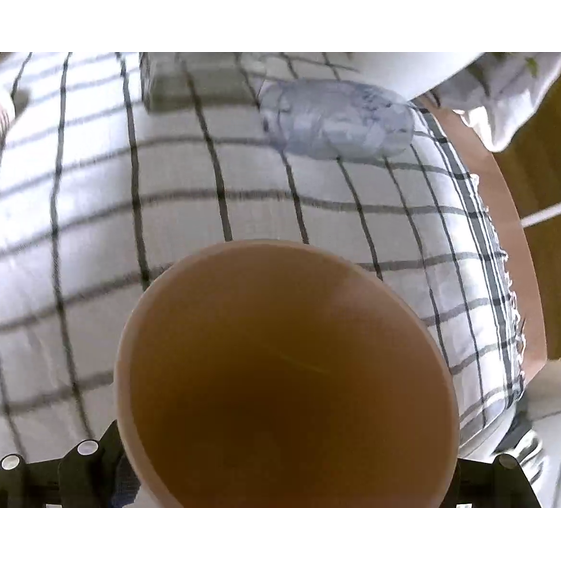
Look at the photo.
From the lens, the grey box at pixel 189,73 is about 0.215 metres away.
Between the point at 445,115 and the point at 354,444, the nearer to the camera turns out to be the point at 354,444.
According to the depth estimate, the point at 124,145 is 0.186 metres from the camera.
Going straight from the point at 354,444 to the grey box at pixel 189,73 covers 0.298 metres.
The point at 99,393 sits 0.144 metres from the camera.
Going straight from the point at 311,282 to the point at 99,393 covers 0.149 metres.
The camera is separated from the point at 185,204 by 0.191 metres.
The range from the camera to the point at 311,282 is 0.080 metres.
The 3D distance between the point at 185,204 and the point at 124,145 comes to 0.075 metres.
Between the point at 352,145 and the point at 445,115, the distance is 0.330 metres.
